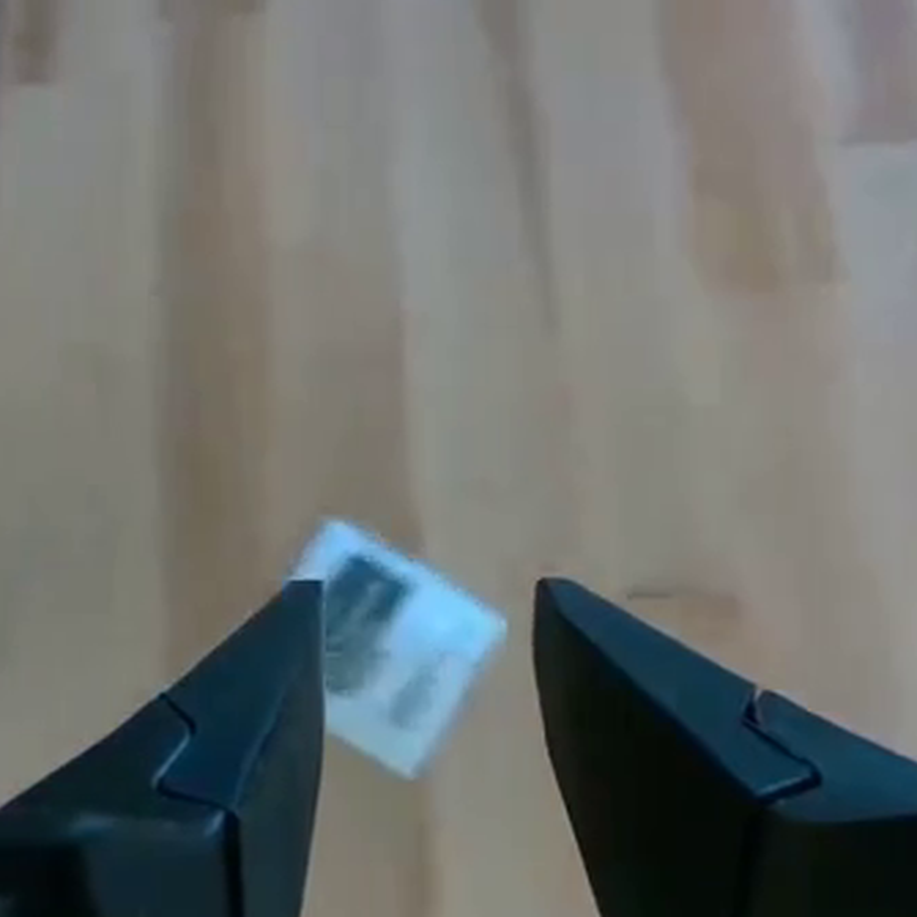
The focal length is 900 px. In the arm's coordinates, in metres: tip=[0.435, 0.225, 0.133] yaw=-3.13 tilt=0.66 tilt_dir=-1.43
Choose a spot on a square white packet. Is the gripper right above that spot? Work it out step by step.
Square white packet: pixel (414, 633)
Going straight down, the gripper lands at: (457, 693)
Error right in the picture ≈ -0.011 m
Error up in the picture ≈ 0.016 m
Picture right, in the arm's axes = (cos(yaw), sin(yaw)) = (cos(-3.13), sin(-3.13)) = (-1.000, -0.012)
Picture up, in the arm's axes = (-sin(yaw), cos(yaw)) = (0.012, -1.000)
Move = error right × picture right + error up × picture up = -0.011 × (-1.000, -0.012) + 0.016 × (0.012, -1.000) = (0.011, -0.016) m
Goal = tip + move = (0.435, 0.225) + (0.011, -0.016) = (0.446, 0.209) m
Length of the move = √(0.011² + (-0.016)²) = 0.019 m
Lined up (within 0.02 m)? 0.019 < 0.02, so yes
